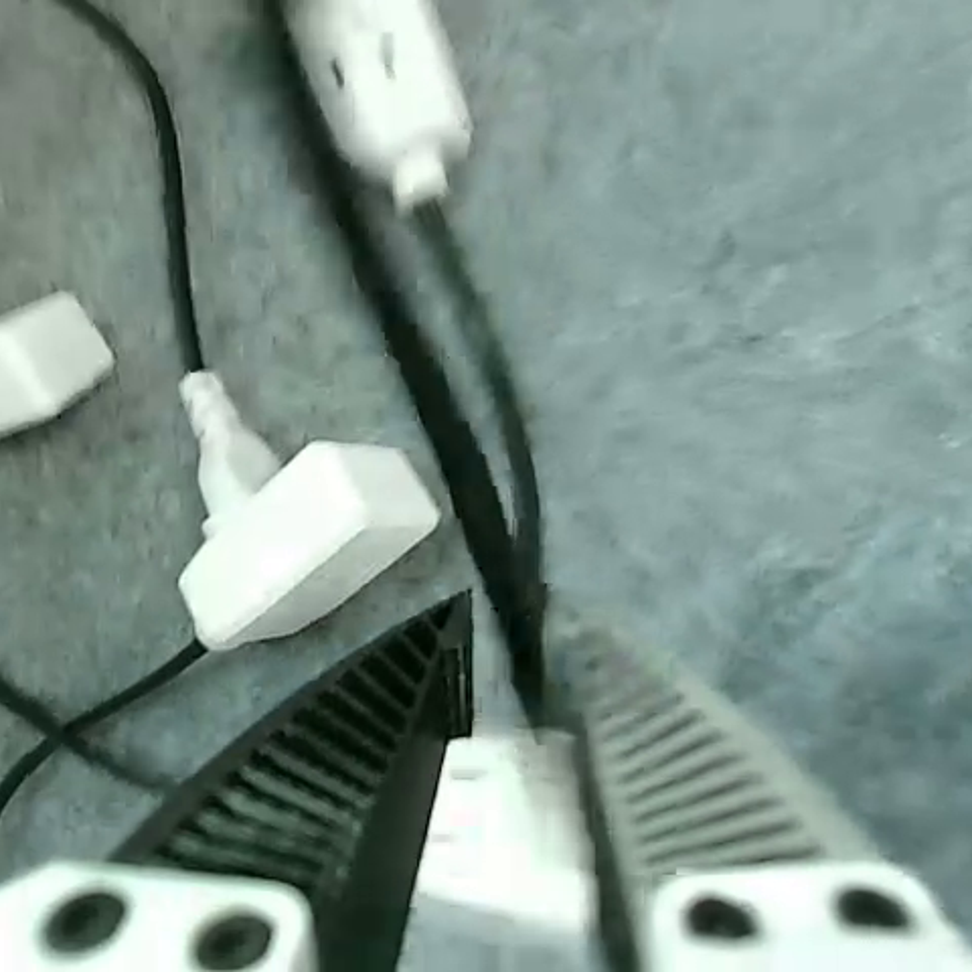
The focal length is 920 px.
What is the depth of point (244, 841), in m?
0.085
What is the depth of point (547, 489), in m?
0.173
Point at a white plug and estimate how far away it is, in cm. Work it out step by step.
Location: (377, 55)
Endpoints: (326, 115), (453, 68)
Size in pixels = √((453 − 326)² + (115 − 68)²) = 135 px
Real size ≈ 2.5 cm
Distance = focal length × real size / size in pixels = 920 × 2.5 / 135 = 17.0 cm
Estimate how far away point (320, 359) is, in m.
0.184
